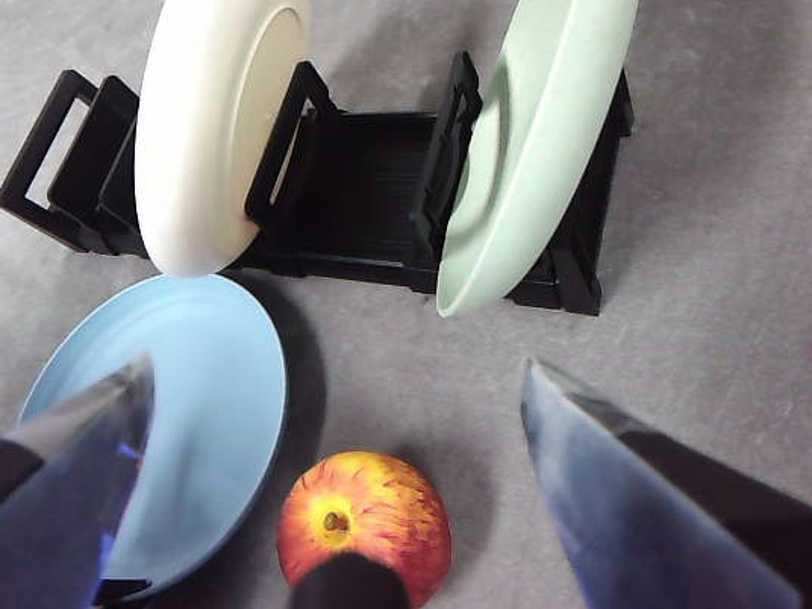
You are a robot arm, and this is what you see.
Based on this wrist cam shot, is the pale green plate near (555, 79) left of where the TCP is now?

nope

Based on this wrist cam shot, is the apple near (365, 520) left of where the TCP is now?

nope

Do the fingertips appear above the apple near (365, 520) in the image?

yep

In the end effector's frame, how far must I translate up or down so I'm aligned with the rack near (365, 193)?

5.4 centimeters down

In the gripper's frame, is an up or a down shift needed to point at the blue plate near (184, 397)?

down

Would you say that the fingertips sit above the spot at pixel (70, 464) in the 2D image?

yep

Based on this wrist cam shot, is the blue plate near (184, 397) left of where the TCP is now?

yep

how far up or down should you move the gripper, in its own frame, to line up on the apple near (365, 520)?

13.3 centimeters down

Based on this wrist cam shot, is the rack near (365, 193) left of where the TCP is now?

nope

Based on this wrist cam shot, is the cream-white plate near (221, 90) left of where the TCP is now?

yep

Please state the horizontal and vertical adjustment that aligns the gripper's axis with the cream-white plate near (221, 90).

5.2 centimeters left / 2.7 centimeters up

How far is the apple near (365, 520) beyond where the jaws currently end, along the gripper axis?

approx. 10.4 centimeters

